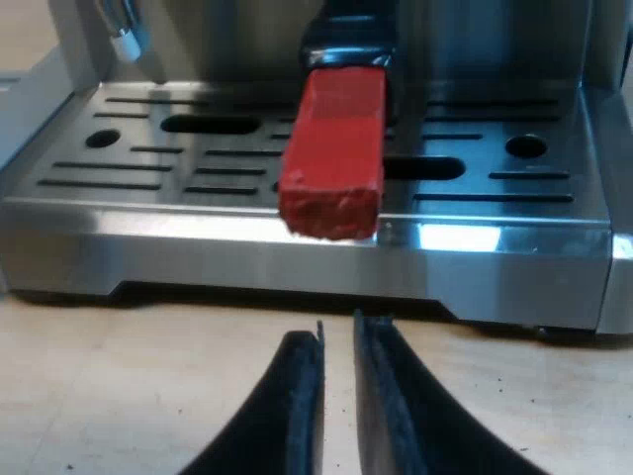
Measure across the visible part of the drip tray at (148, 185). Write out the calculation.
Physical size: about 29.3 cm
Edges: (9, 171), (606, 211)
Size in pixels = sqrt((606 - 9)^2 + (211 - 171)^2) = 598 px
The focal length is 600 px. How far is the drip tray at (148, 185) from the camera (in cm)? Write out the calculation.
Distance from the camera = focal length * physical size / size in pixels = 600 * 29.3 / 598 = 29.4 cm
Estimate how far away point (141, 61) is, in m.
0.36
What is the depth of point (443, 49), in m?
0.32
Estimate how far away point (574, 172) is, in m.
0.26
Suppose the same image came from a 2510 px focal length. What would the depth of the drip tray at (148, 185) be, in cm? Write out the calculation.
Distance from the camera = focal length * physical size / size in pixels = 2510 * 29.3 / 598 = 123.0 cm
